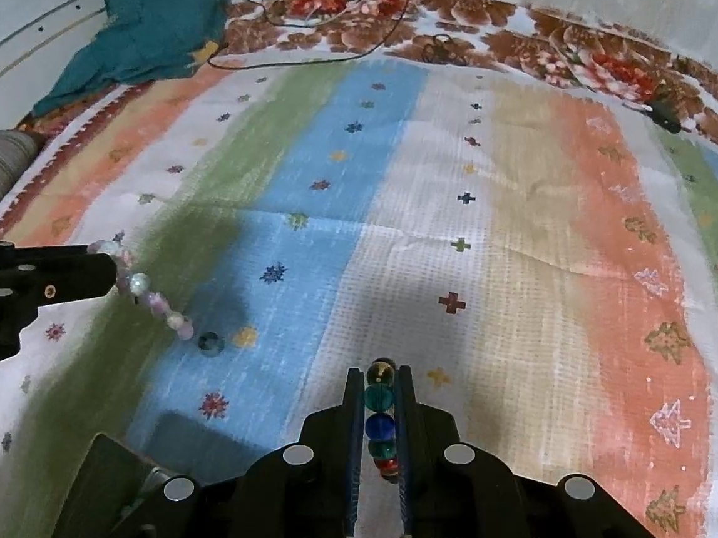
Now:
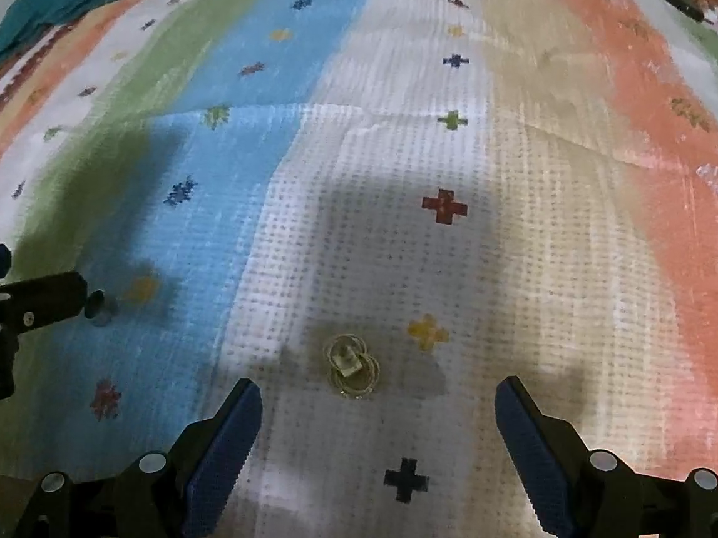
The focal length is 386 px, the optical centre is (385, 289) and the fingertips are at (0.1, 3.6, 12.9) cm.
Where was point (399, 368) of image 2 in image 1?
[421, 397]
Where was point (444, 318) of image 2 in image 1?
[449, 369]
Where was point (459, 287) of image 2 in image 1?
[458, 352]
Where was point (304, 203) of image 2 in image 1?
[365, 294]
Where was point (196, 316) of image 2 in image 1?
[288, 358]
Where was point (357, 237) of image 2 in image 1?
[398, 318]
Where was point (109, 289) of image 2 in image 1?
[219, 333]
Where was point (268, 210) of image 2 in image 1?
[340, 296]
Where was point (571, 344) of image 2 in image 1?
[525, 389]
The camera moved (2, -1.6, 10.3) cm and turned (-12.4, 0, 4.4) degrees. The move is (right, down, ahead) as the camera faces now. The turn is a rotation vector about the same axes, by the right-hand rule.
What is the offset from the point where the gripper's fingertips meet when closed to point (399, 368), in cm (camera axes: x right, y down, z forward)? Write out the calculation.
Same point in image 1: (421, 397)
Lens distortion: small
With the camera's turn undone = (421, 397) rotated by (12.4, 0, -4.4) degrees = (425, 308)
Shift in y = 308 - 368 = -60 px
Pixels from centre = 308 - 289 = 19 px
Depth = (focal length * move down - pixels from centre * move ahead) / shift = (386 * (-1.6) - 19 * 10.3) / (-60) = (-617.6 - 195.7) / (-60) = -813.3 / (-60) = 13.6 cm
Right of the camera = (x - centre x) * depth / focal length = (399 - 385) * 13.6 / 386 = 0.5 cm
Down from the camera = (y - centre y) * depth / focal length = (368 - 289) * 13.6 / 386 = 2.8 cm
Offset = (right, down, depth) - fingertips = (0.5, 2.8, 13.6) - (0.1, 3.6, 12.9) = (0.4, -0.8, 0.7) cm
Between the fingers? maybe
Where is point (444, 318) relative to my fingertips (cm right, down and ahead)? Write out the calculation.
Same point in image 1: (449, 369)
Lens distortion: too large to triangulate
Depth by eye: about 14.9 cm
Right of the camera = (x - centre x) * depth / focal length = (444 - 385) * 14.9 / 386 = 2.3 cm
Down from the camera = (y - centre y) * depth / focal length = (318 - 289) * 14.9 / 386 = 1.1 cm
Offset = (right, down, depth) - fingertips = (2.3, 1.1, 14.9) - (0.1, 3.6, 12.9) = (2.2, -2.5, 2.0) cm
Between the fingers? no
